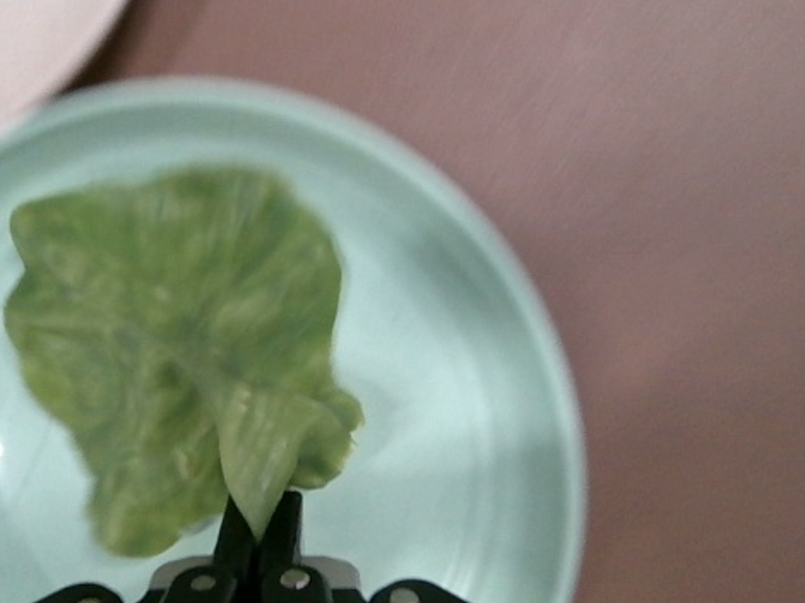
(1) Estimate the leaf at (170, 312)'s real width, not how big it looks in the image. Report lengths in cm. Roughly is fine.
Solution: 8
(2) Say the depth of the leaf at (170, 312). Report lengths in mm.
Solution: 170
